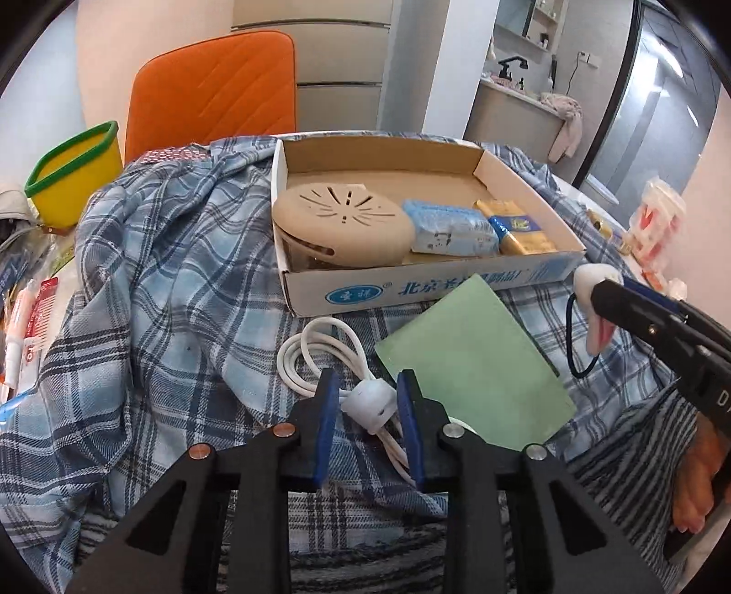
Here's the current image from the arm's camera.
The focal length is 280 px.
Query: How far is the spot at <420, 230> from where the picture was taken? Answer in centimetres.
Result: 18.8
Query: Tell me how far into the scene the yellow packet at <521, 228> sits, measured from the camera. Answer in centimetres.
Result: 21.7
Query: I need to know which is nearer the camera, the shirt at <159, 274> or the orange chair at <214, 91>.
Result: shirt
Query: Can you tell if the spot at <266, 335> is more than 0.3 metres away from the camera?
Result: no
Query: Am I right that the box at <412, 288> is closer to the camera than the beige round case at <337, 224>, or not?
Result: no
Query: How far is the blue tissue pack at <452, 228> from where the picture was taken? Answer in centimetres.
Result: 19.2
